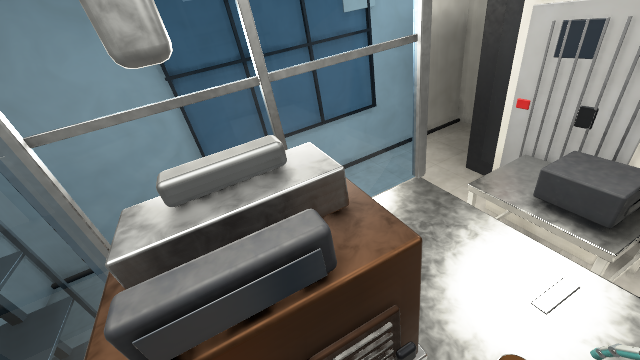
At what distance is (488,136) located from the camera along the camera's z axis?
2.986 metres

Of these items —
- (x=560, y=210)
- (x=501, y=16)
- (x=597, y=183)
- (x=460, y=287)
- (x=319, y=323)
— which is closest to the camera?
(x=319, y=323)

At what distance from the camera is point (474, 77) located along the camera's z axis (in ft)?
13.498

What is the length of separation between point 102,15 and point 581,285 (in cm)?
188.4

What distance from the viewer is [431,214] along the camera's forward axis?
1590 millimetres

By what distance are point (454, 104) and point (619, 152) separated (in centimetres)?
304.8

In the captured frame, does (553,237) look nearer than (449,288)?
No

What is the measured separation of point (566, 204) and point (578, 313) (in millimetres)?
858

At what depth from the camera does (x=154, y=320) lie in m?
0.466

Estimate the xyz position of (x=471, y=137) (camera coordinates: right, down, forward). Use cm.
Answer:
(181.1, -50.8, 320.5)

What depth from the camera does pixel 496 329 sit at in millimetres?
1014

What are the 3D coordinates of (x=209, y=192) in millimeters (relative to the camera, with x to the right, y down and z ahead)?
(-301, 34, 729)

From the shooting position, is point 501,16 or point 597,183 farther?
point 501,16

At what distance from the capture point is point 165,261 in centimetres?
62.4

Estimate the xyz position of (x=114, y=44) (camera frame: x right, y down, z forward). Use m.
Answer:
(-0.555, -0.366, 0.724)

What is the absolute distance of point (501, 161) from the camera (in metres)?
2.413

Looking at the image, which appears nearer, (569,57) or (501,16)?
(569,57)

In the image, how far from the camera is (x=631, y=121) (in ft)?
5.166

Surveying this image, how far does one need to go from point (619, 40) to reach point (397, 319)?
2.020 m

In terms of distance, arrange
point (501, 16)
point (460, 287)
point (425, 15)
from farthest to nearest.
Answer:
1. point (501, 16)
2. point (425, 15)
3. point (460, 287)

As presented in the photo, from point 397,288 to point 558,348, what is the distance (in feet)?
2.390

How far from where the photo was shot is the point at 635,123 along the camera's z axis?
61.73 inches

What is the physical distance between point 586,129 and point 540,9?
84.8 centimetres
